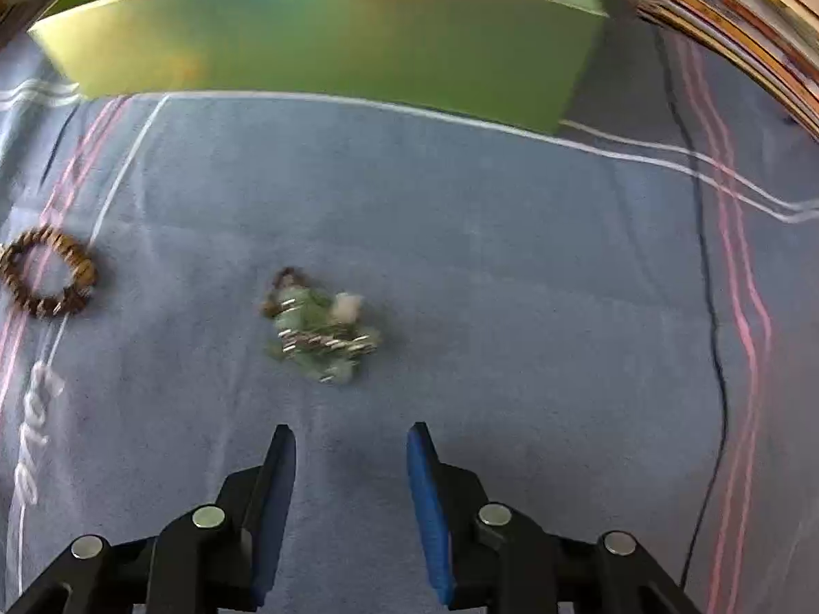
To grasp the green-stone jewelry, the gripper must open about 0.029 meters.
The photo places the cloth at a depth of 0.152 meters.
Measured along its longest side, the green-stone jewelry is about 0.043 meters.
